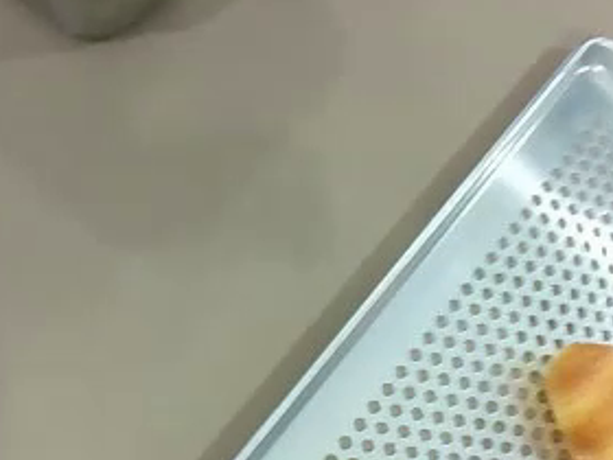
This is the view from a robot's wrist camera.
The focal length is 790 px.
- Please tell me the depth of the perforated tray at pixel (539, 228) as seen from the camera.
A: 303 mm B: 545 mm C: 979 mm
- A: 303 mm
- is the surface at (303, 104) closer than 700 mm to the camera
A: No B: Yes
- B: Yes
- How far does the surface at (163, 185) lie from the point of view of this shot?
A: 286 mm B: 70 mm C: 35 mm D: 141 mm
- A: 286 mm
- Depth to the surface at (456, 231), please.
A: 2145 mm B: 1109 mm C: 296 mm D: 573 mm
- C: 296 mm
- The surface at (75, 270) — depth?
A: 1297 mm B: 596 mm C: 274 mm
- C: 274 mm
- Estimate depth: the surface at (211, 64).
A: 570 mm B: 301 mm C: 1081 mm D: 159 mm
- B: 301 mm
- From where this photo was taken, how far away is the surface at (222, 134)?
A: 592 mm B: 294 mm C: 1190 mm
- B: 294 mm
